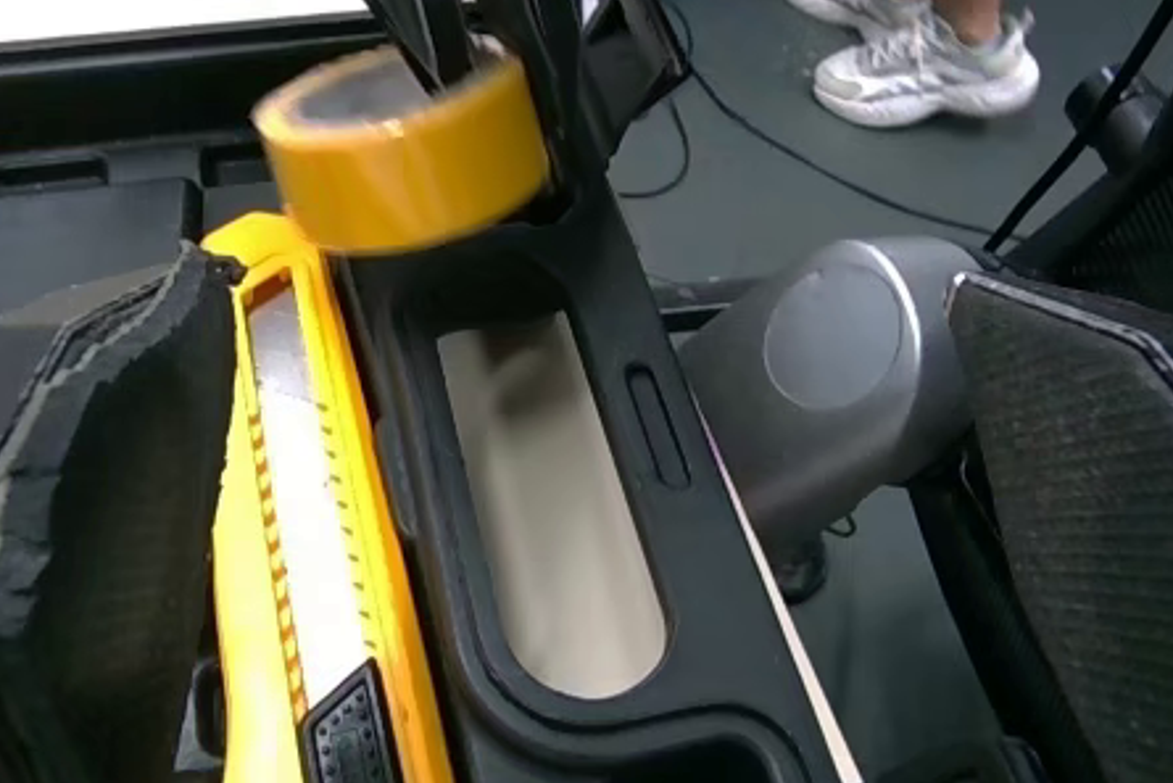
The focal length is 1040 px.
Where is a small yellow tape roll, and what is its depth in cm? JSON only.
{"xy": [386, 167], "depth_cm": 16.2}
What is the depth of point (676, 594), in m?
0.173
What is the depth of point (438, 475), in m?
0.187
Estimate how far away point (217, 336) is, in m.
0.091
